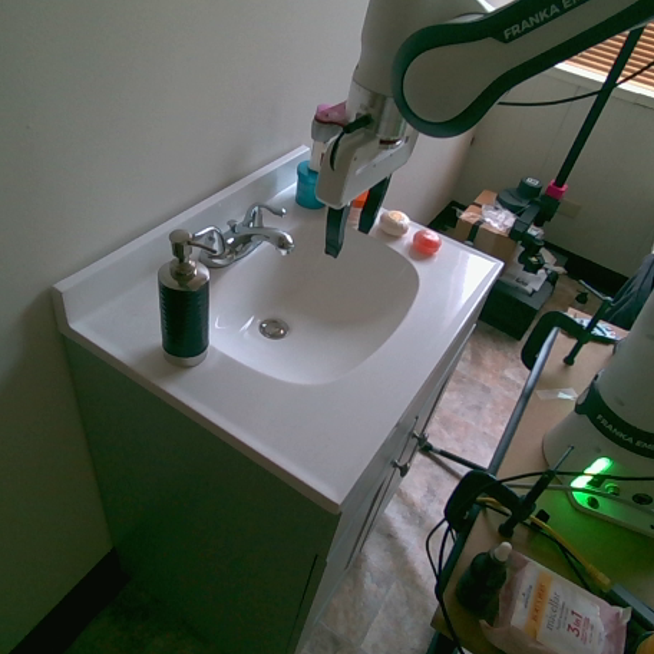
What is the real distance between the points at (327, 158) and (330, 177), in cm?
2.1
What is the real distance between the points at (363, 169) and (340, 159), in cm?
5.2
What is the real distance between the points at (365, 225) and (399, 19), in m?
0.299
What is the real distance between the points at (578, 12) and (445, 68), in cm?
10.9
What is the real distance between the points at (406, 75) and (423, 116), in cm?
4.0
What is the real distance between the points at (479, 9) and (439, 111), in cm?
13.7
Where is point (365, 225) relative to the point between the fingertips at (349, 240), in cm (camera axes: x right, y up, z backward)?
2.4, 2.4, -2.2
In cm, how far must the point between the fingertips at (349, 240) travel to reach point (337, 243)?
5.7
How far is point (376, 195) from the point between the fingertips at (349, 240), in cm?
7.2
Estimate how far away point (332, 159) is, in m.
0.631
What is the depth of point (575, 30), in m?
0.457
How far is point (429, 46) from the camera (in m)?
0.502
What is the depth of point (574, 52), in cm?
46.6
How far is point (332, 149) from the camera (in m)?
0.623
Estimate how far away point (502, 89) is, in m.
0.498
